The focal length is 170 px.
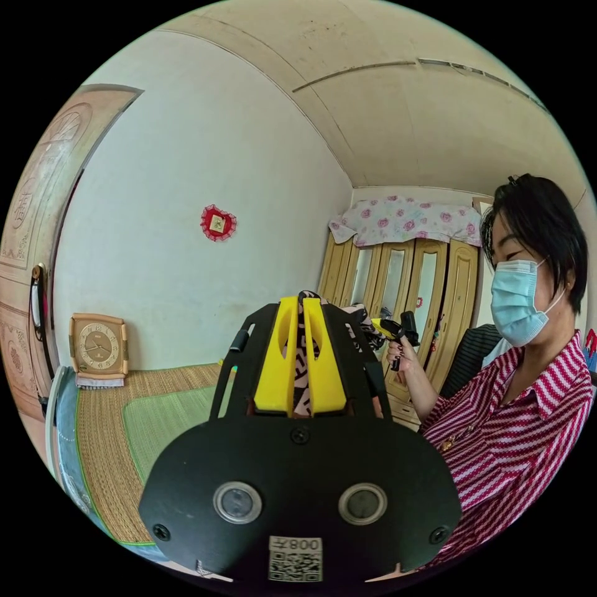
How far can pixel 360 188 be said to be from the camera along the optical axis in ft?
9.828

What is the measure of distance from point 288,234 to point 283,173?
0.705 meters

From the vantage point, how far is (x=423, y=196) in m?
2.287

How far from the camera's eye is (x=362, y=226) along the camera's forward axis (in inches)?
87.10

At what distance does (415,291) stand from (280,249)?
1673 millimetres

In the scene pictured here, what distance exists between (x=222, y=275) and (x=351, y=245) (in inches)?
70.83

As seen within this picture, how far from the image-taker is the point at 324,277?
2.575 m

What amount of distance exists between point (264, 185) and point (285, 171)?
0.408 m

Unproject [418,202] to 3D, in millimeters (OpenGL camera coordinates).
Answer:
(1498, 1319, -1729)

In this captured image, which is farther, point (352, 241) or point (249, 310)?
point (352, 241)

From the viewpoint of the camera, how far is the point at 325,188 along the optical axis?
229.3 cm

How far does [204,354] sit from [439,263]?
2.608 m

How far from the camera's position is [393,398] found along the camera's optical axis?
6.266 ft

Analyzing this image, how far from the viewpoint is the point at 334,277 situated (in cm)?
249.3

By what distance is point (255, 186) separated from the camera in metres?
1.390

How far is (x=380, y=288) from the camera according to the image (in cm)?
216.3

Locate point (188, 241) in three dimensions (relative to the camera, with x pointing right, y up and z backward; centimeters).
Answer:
(-82.2, 45.7, -105.5)

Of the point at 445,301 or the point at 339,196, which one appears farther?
the point at 339,196

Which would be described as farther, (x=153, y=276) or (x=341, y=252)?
(x=341, y=252)

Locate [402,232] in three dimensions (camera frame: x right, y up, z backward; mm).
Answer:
(1220, 883, -1839)

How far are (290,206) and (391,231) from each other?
1.282 m

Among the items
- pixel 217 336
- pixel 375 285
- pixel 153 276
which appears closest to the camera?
pixel 153 276

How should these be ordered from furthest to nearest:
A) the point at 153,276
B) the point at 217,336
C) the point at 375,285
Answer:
the point at 375,285 → the point at 217,336 → the point at 153,276
